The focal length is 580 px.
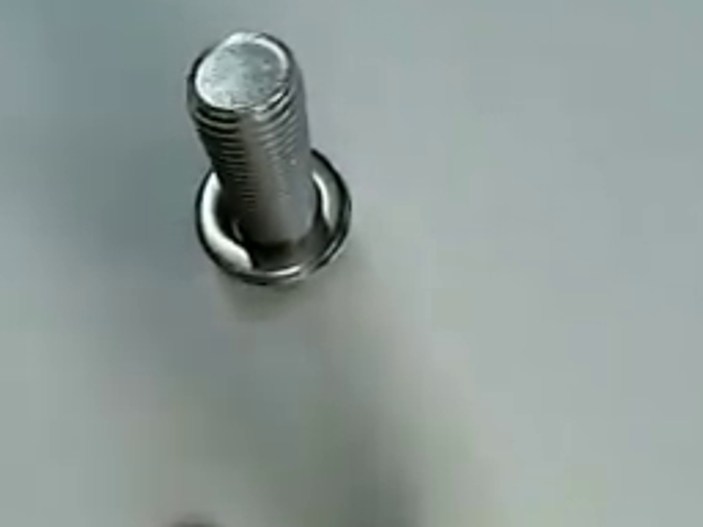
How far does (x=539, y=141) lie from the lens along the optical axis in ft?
0.543

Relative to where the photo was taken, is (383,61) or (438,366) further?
(383,61)

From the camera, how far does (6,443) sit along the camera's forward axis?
0.438ft

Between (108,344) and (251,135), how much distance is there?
0.080 meters

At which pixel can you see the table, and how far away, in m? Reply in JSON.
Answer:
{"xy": [701, 86], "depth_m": 0.178}

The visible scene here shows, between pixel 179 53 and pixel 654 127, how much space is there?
15.5cm

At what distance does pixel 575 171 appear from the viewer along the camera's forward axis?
162 mm

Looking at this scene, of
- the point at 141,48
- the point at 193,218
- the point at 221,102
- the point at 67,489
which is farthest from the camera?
the point at 141,48

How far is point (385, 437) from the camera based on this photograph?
13.6 cm

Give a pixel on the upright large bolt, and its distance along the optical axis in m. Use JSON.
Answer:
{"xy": [264, 155], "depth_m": 0.100}

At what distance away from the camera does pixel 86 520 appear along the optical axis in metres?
0.127

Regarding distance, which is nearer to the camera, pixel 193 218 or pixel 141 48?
pixel 193 218

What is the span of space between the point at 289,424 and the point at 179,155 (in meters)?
0.083

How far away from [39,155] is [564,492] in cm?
18.1

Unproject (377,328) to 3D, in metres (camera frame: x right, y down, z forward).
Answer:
(0.007, 0.016, 0.145)

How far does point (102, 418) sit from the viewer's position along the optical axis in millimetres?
137

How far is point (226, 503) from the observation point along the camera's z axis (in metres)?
0.130

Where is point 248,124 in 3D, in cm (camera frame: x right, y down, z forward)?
(-1.6, -2.2, 9.1)

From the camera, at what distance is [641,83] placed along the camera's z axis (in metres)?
0.176
